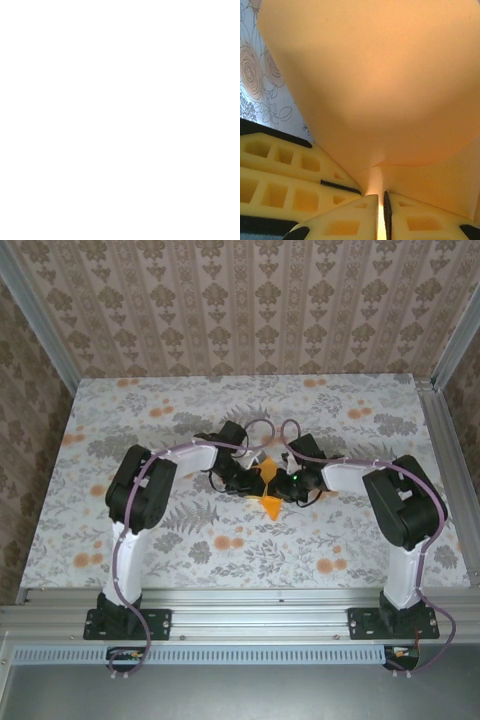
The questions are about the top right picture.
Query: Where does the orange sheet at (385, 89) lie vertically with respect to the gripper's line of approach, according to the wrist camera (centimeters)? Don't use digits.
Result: Up: five centimetres.
